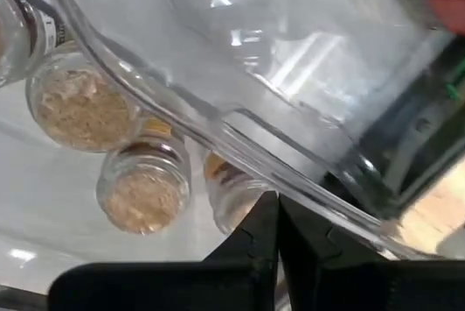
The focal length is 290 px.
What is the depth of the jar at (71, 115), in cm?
9.9
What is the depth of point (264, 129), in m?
0.187
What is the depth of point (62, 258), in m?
0.201
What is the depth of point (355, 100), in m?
0.193
